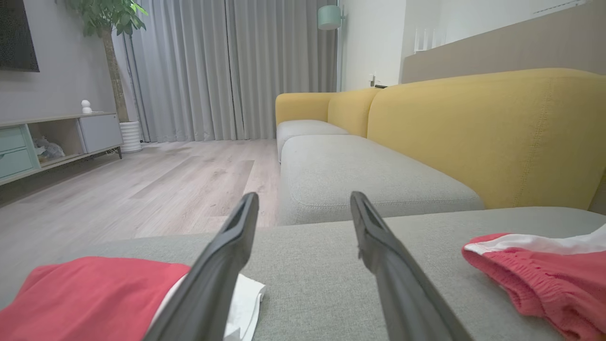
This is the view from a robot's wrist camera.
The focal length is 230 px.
<question>Of the spot at pixel (482, 321) and the spot at pixel (342, 101), which sits deeper in the scene?</question>
<answer>spot at pixel (342, 101)</answer>
<question>The spot at pixel (167, 36) — depth, in metres?</question>
<answer>3.08</answer>
<question>Camera-to-spot at pixel (221, 166) range, in metres?</question>
<answer>2.17</answer>
<question>The spot at pixel (521, 19) or the spot at pixel (72, 70): which one is farther away from the camera?</question>
<answer>spot at pixel (72, 70)</answer>
<question>I need the actual distance from the spot at pixel (221, 166) to the spot at pixel (72, 70), not the on-screen one. Answer in metres.</question>
<answer>1.83</answer>
<question>What is the direct line distance between the spot at pixel (482, 321) and the spot at pixel (342, 101), in metres?</question>
<answer>2.17</answer>
